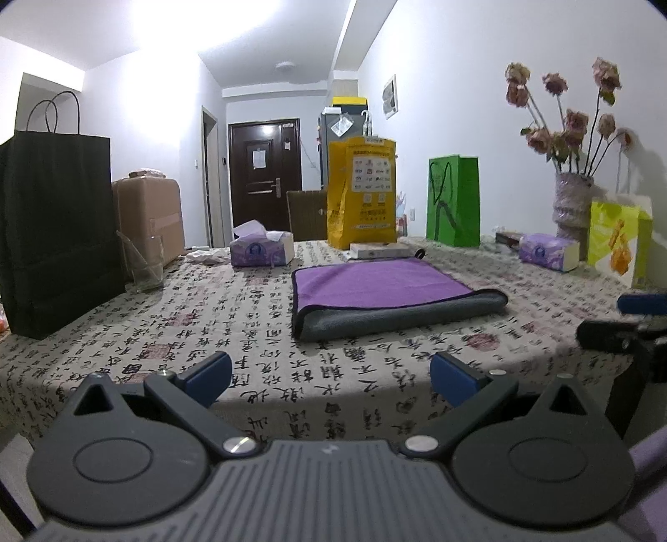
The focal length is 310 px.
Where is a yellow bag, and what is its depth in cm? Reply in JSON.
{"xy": [362, 164], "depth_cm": 76.1}
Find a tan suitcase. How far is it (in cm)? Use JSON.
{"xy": [146, 204], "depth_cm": 57.3}
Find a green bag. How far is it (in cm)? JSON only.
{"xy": [452, 207], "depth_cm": 83.4}
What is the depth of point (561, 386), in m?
0.07
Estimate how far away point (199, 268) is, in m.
0.70
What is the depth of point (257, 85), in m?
4.06
